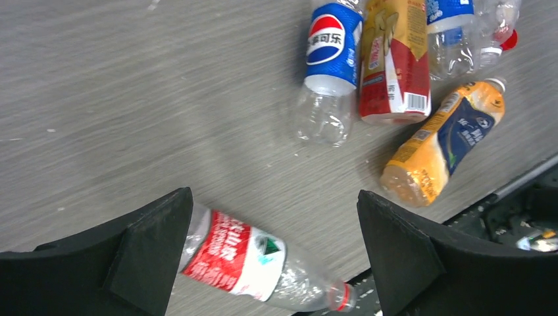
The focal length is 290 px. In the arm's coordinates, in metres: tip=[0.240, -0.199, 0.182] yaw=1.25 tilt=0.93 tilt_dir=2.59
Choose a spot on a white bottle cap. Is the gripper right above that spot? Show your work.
White bottle cap: pixel (501, 82)
Spot straight below the gripper: (231, 179)
Offset right in the picture ~ 0.342 m
Offset up in the picture ~ 0.122 m
Picture right, in the arm's axes = (cos(yaw), sin(yaw)) = (cos(1.25), sin(1.25)) = (0.315, 0.949)
Picture up, in the arm's axes = (-sin(yaw), cos(yaw)) = (-0.949, 0.315)
Move = offset right * picture right + offset up * picture up = 0.342 * (0.315, 0.949) + 0.122 * (-0.949, 0.315) = (-0.008, 0.363) m
Goal = tip + move = (0.240, -0.199) + (-0.008, 0.363) = (0.232, 0.164) m
Distance to move = sqrt((-0.008)**2 + 0.363**2) = 0.363 m
Lined up (within 0.02 m)? 0.363 >= 0.02, so no
